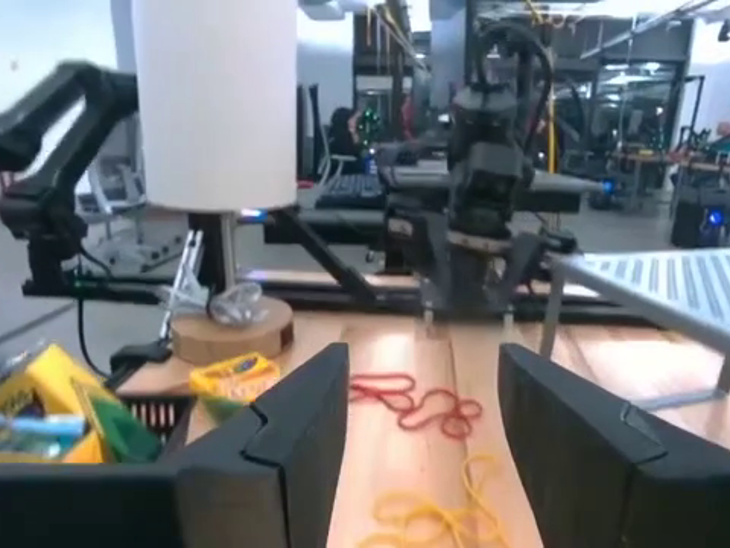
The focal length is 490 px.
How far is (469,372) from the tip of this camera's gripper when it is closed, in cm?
44.0

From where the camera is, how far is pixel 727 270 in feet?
1.192

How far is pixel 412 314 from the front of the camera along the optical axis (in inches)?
26.83

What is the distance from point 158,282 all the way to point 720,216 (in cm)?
404.1

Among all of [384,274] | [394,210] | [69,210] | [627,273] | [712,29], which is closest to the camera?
[627,273]

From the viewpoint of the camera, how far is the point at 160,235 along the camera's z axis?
385.1 cm

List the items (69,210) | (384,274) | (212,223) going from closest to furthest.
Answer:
(212,223) → (69,210) → (384,274)

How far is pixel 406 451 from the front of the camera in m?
0.401

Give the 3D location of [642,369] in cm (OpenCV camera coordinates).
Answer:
(31.0, 10.6, 53.5)

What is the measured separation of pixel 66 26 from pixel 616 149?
4.932 m

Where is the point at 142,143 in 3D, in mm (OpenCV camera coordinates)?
(-220, -128, 497)

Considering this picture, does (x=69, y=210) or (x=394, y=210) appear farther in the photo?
(x=69, y=210)

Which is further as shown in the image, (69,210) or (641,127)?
(641,127)

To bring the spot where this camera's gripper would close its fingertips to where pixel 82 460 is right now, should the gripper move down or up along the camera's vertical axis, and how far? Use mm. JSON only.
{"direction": "down", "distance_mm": 73}

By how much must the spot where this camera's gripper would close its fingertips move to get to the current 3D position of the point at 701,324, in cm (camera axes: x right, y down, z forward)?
(17.0, 0.9, 15.4)

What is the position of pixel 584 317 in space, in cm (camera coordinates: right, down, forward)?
(29.9, 5.9, 65.8)

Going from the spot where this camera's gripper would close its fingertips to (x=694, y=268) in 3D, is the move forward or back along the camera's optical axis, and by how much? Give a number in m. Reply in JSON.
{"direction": "forward", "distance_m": 0.253}

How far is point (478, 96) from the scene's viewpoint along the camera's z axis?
488 millimetres

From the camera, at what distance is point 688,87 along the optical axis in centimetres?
426.1

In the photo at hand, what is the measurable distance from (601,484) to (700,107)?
532.1cm

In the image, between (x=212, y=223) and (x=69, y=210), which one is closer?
(x=212, y=223)

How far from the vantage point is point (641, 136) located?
444.4 cm

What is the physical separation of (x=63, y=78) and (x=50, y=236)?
22.2 cm

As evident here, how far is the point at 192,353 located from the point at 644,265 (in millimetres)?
442

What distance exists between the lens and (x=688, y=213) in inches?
144.00

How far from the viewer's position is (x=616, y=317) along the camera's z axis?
653 millimetres

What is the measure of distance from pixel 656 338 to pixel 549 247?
0.909 feet
